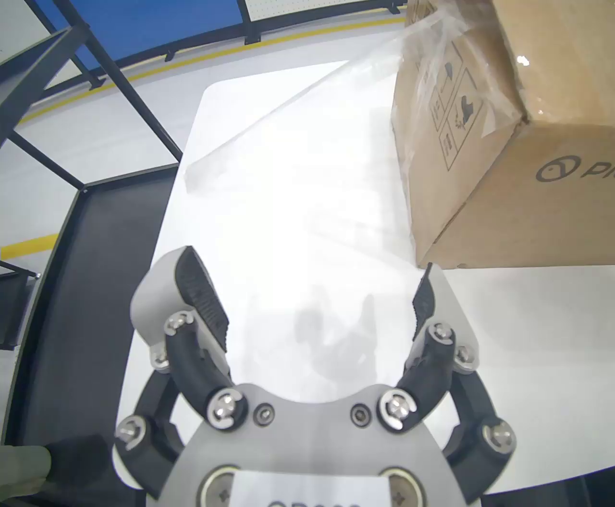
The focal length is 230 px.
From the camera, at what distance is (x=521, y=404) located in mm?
168

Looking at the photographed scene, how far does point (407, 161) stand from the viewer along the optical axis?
0.250 meters

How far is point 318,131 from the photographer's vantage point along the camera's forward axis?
33.5cm

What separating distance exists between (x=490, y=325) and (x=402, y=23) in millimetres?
2421

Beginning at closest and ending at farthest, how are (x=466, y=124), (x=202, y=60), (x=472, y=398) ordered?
(x=472, y=398)
(x=466, y=124)
(x=202, y=60)

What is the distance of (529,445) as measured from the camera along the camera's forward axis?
0.507 ft

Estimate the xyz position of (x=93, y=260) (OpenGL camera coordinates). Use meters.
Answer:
(-0.551, -0.019, -0.549)

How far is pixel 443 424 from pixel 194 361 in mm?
200

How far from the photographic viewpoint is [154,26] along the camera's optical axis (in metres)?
1.693

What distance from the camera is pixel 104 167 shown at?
1.336m

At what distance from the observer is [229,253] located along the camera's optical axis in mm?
269

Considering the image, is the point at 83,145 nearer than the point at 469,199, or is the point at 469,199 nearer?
the point at 469,199

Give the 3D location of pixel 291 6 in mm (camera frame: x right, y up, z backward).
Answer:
(-168, 1940, -1668)

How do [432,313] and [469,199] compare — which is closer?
[432,313]

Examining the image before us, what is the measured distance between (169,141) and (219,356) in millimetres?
660

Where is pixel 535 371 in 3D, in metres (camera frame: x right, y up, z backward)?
(0.186, -0.099, -0.176)

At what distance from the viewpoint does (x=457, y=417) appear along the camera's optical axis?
0.565 ft

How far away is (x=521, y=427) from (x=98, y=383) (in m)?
0.621

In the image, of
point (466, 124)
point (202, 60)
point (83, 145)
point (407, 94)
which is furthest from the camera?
point (202, 60)

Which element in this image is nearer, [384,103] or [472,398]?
[472,398]

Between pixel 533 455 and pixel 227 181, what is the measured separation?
0.420m

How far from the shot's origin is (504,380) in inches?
7.00

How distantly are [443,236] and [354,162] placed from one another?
17.2 centimetres
